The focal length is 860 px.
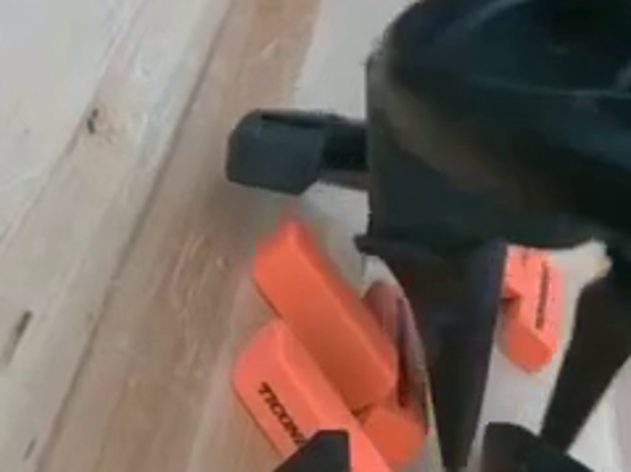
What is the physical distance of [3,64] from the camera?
0.244 metres

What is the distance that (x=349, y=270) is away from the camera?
11.45 inches

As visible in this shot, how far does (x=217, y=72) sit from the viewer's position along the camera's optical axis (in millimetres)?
305

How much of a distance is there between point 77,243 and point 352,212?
4.50 inches

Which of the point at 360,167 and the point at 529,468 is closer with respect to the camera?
the point at 529,468

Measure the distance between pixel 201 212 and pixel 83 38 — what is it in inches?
2.59

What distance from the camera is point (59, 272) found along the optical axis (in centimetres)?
21.6

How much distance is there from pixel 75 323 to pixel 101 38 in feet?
0.349

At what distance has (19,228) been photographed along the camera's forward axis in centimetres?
21.6

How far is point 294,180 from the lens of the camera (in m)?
0.245

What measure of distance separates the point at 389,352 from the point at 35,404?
10.7 centimetres

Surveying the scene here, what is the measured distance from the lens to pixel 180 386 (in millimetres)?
220

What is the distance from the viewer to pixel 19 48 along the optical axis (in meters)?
0.251

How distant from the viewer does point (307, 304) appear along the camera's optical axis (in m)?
0.248

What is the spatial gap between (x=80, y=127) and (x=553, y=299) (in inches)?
7.98

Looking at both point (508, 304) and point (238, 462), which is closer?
point (238, 462)

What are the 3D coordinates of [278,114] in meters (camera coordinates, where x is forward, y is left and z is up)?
(0.251, 0.010, 0.034)

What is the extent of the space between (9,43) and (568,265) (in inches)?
10.27

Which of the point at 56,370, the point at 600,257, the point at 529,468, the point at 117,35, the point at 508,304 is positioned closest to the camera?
the point at 529,468

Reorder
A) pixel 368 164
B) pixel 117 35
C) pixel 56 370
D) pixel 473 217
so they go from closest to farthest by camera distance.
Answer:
1. pixel 56 370
2. pixel 473 217
3. pixel 368 164
4. pixel 117 35

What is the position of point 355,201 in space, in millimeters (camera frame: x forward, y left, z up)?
(316, -15, 12)

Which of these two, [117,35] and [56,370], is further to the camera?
[117,35]

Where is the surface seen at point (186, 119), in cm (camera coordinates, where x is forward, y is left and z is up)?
(28.1, 4.1, 3.7)
